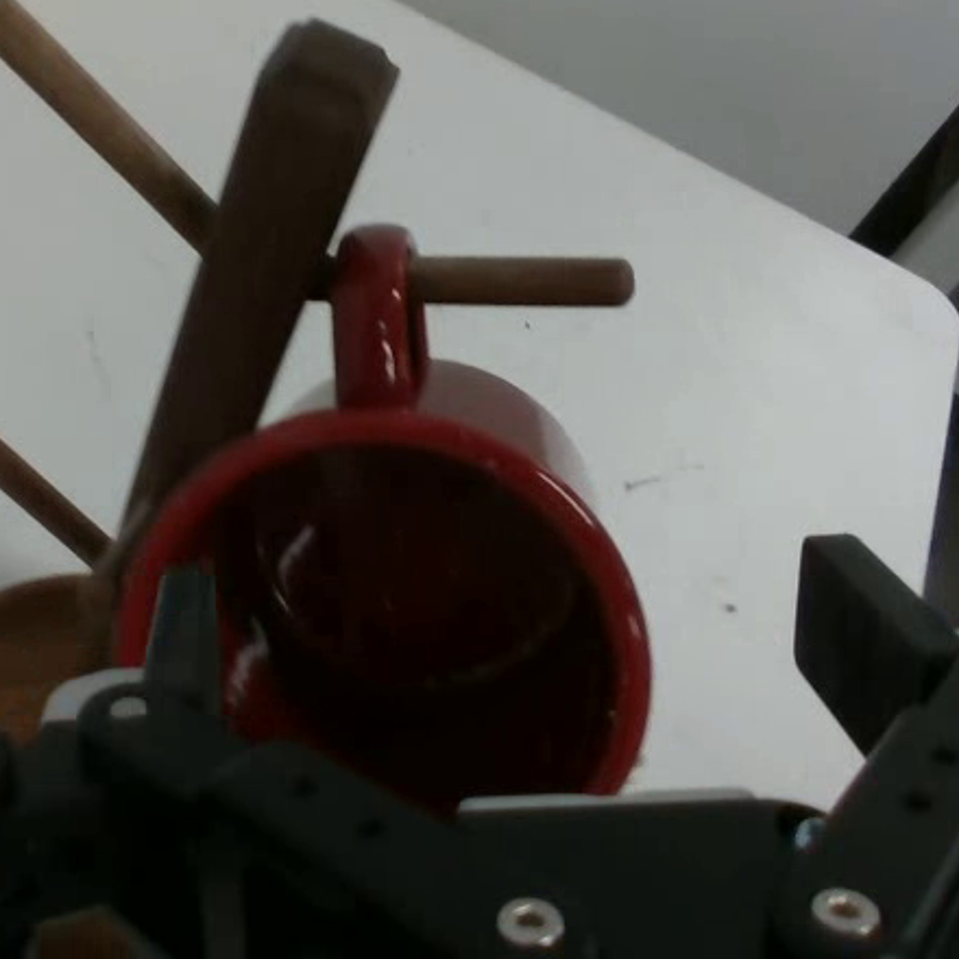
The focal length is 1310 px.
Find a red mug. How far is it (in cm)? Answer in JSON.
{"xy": [432, 620], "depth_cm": 30.1}
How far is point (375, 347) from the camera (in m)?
0.25
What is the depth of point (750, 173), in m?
1.20
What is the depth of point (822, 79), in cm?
111.5
